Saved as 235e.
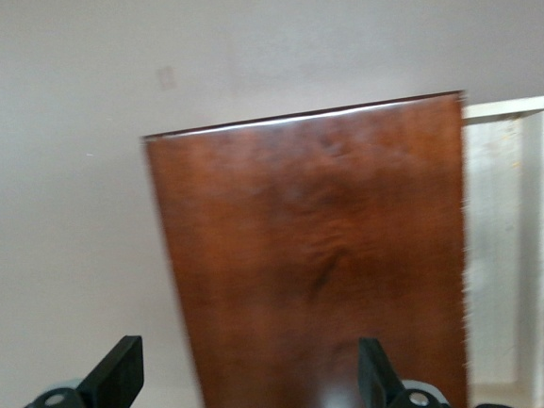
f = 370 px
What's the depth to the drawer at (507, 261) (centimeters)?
about 48.9 cm

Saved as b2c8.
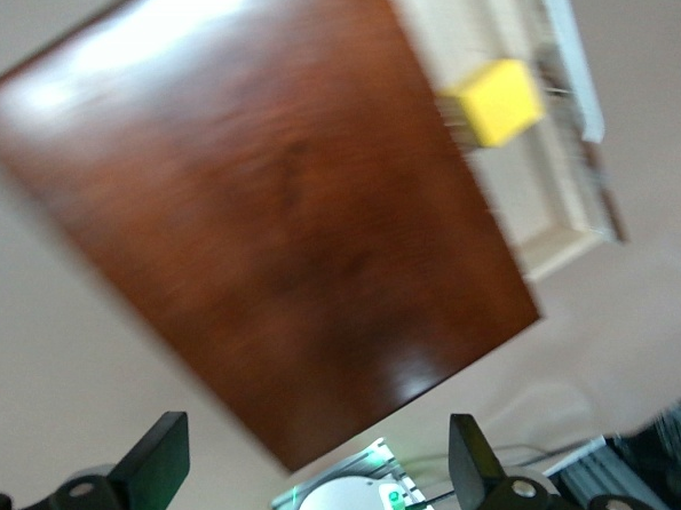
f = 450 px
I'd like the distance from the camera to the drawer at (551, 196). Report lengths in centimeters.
about 56.4 cm

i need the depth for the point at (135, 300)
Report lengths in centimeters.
about 29.8 cm

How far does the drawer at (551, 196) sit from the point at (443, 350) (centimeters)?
about 31.6 cm

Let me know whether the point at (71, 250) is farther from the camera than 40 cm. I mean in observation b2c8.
no

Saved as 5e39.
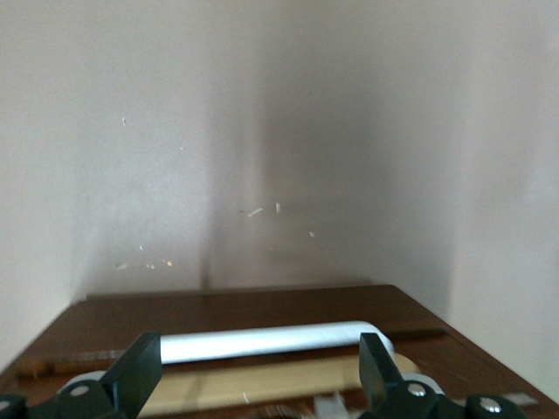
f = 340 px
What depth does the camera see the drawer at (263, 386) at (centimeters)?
about 20.1 cm

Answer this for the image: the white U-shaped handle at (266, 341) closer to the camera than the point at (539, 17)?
yes

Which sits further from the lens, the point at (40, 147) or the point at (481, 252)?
the point at (481, 252)

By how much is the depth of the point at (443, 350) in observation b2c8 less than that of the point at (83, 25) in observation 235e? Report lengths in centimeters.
13.4 cm

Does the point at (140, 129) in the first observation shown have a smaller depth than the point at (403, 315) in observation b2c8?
no

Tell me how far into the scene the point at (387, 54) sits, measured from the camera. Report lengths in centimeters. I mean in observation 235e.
about 45.0 cm

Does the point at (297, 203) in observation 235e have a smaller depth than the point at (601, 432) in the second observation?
yes

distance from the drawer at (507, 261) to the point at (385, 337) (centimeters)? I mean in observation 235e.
about 28.1 cm

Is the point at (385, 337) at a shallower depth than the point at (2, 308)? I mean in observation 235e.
yes

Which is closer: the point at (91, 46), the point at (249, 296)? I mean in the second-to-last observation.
the point at (91, 46)

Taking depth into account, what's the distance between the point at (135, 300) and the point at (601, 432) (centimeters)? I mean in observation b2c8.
about 78.0 cm

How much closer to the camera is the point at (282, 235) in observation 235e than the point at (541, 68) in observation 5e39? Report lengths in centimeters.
7.6 cm

